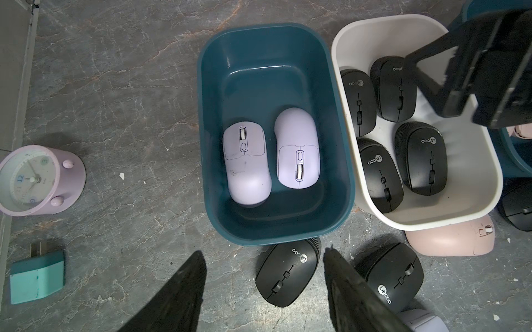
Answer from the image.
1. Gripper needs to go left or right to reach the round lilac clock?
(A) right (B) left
B
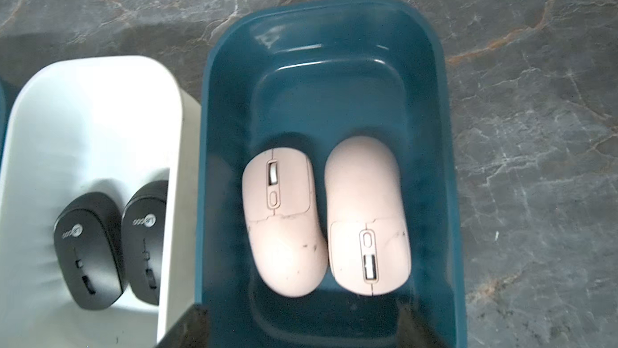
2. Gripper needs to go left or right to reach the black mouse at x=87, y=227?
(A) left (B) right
A
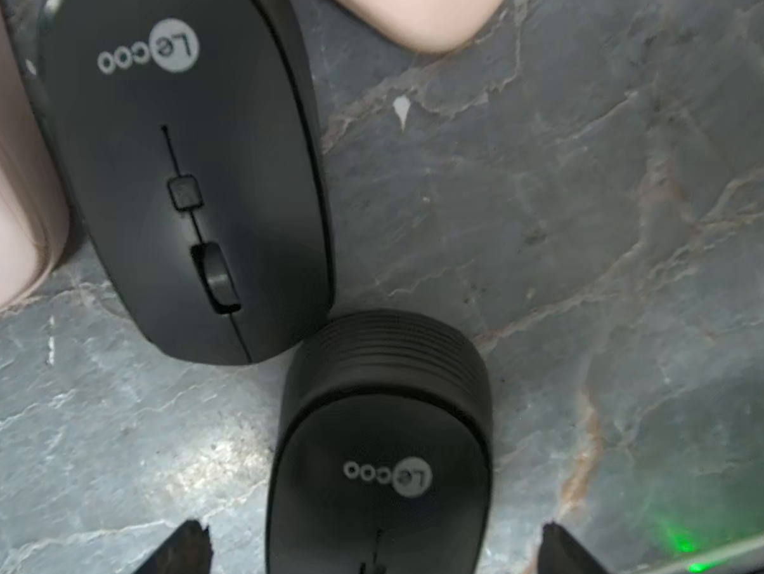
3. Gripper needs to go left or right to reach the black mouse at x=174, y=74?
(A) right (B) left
B
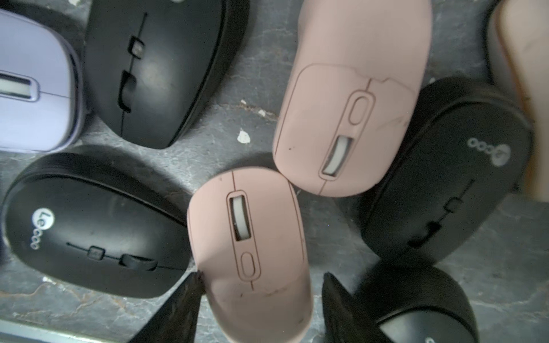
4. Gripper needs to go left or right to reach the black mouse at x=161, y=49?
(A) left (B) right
A
